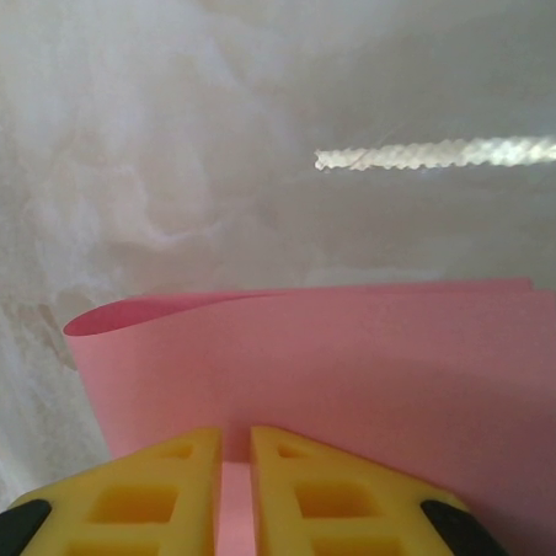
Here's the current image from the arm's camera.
fingertip centering move for the pink sheet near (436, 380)	right by 0.03 m, up by 0.03 m
